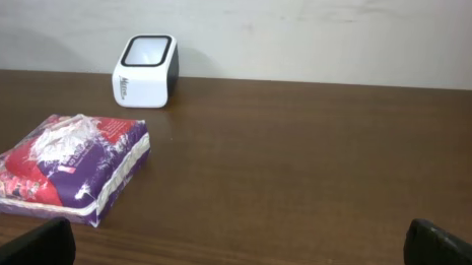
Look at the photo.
### Right or left: which way to slide the gripper toward the purple packet near (67,162)?
left

### Quick check: fingertips to the purple packet near (67,162), along the approach axis, how far, in millimeters? No need to be exact.
189 mm

